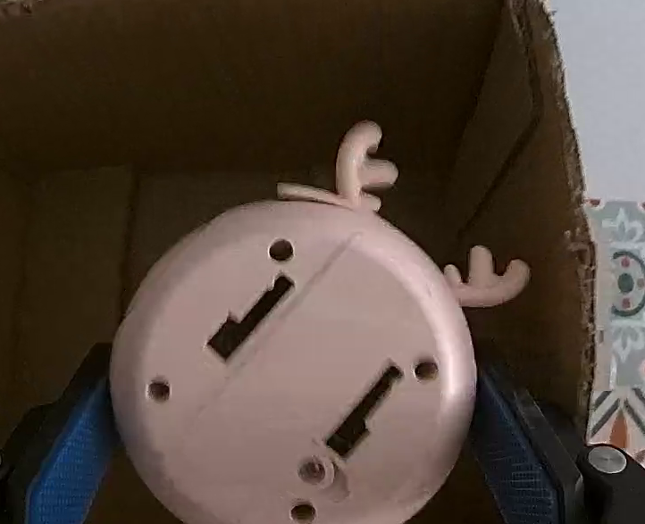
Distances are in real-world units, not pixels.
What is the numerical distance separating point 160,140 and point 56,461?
177 millimetres

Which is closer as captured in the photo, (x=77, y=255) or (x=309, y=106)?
(x=309, y=106)

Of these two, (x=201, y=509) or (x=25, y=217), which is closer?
(x=201, y=509)

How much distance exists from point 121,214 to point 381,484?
0.689ft

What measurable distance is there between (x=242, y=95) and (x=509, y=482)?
15.3 cm

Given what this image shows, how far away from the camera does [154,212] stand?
0.867ft

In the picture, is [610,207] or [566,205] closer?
[566,205]

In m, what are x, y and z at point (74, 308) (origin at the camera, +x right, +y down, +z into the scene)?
(-0.125, 0.026, 0.259)

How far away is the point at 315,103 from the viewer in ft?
0.622

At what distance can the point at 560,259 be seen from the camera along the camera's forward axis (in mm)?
107

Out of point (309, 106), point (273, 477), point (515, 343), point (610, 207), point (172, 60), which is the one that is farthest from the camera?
point (610, 207)

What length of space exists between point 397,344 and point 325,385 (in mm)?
14

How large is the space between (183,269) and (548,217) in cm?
7.8

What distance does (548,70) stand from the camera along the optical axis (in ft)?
0.366

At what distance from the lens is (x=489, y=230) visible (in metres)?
0.164

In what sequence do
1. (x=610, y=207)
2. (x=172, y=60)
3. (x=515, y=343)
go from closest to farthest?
(x=515, y=343), (x=172, y=60), (x=610, y=207)

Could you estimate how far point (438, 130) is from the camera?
0.660 feet

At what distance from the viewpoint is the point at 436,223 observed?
0.243 metres

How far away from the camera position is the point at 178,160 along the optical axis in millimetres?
250

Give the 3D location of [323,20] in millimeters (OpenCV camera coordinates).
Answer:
(1, -67, 142)

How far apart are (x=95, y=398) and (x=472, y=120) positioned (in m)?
0.151

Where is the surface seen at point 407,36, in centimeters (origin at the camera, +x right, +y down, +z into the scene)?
(2.5, -6.4, 14.7)

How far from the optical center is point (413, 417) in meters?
0.095
